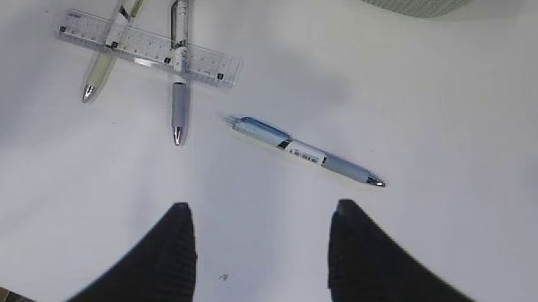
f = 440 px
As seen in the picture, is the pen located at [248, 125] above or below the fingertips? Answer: In the picture, the pen located at [248, 125] is above the fingertips.
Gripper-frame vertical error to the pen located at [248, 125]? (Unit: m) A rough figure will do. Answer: Shift 0.09m down.
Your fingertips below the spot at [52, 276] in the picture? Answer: No.
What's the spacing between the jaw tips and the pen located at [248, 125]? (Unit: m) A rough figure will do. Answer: The gap is 0.26m.
